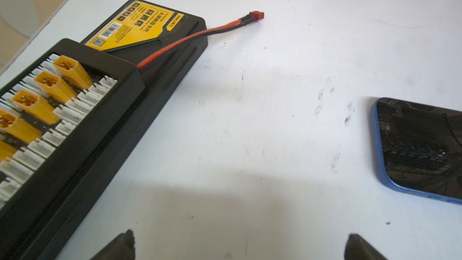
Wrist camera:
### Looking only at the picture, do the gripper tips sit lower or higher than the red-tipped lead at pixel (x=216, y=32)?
Lower

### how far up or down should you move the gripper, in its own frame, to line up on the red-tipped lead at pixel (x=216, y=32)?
72 mm up

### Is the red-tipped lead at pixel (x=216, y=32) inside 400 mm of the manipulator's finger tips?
Yes

